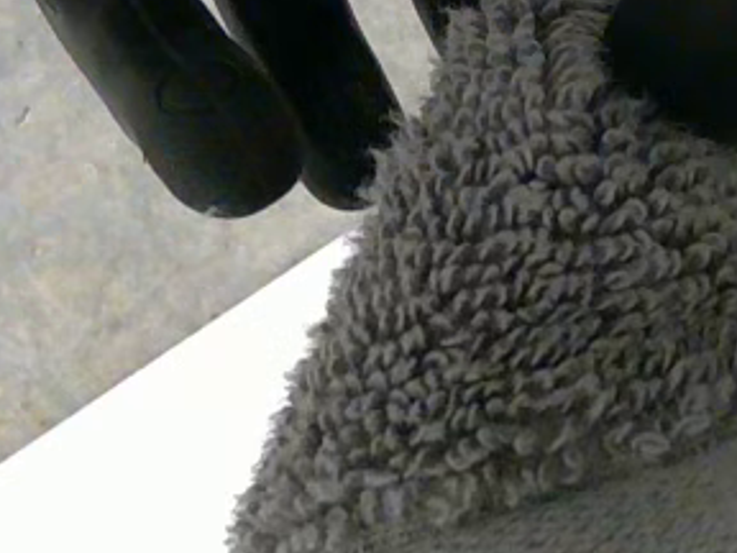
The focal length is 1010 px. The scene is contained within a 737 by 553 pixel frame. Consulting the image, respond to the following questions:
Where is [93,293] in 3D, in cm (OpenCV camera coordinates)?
(-15.0, 0.8, 58.6)

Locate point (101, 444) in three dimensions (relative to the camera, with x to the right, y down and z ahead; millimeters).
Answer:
(-133, 84, 540)

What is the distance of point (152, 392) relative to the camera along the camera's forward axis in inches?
22.07

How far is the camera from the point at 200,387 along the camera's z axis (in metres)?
0.530

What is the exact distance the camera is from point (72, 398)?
59.4 centimetres

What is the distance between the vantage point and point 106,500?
48.5 centimetres

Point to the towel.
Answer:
[589, 359]

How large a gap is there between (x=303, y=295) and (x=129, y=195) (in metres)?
0.113

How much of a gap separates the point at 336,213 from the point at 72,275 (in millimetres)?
149

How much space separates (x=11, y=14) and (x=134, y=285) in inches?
6.24

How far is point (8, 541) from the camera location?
0.508 metres

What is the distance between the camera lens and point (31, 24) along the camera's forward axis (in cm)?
55.0

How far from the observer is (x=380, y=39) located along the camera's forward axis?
59.6 centimetres

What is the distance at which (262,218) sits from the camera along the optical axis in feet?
1.967
